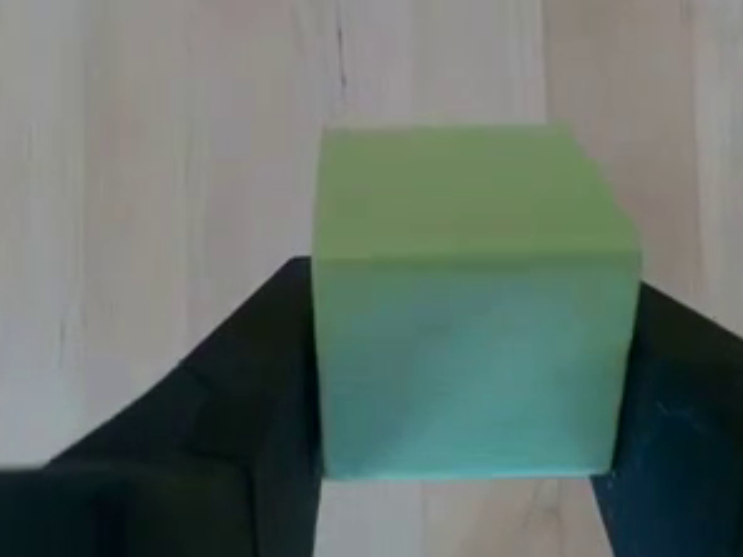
Q: How wide is the green block near 475,277 from the gripper's point of view?
A: 0.033 m.
Q: What's the camera's distance to the green block near 475,277?
A: 0.083 m.
